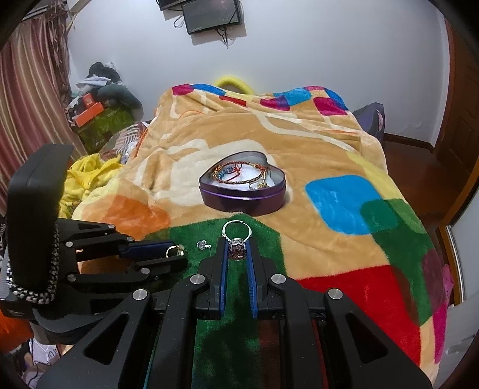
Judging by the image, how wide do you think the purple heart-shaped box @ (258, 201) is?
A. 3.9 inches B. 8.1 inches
A
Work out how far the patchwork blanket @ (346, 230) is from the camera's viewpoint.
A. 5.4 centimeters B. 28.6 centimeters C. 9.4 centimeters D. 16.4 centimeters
D
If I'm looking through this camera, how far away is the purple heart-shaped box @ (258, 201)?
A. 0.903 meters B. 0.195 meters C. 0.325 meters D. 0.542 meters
B
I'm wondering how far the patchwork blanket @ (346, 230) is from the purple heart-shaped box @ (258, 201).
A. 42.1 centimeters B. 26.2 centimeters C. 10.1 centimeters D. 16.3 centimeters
C
